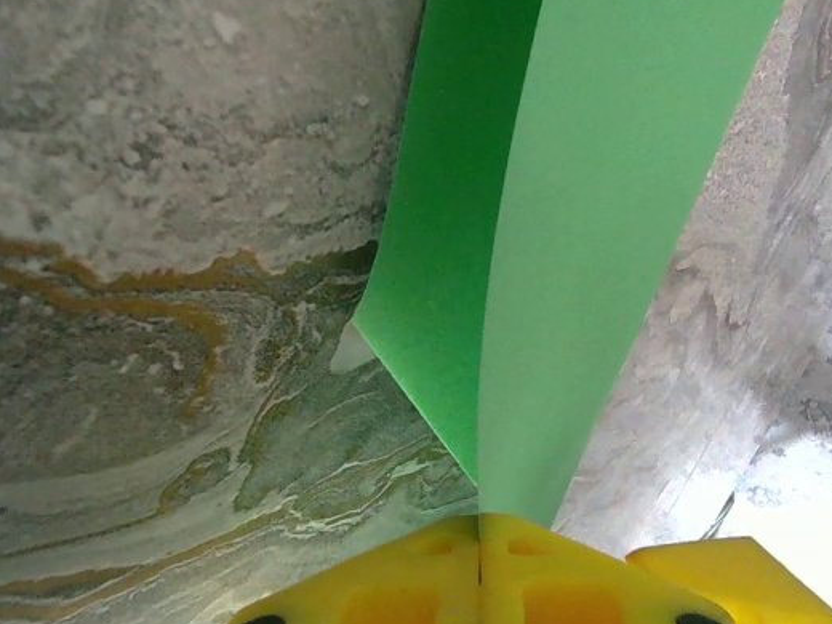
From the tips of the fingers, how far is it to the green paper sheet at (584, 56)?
roughly 74 mm
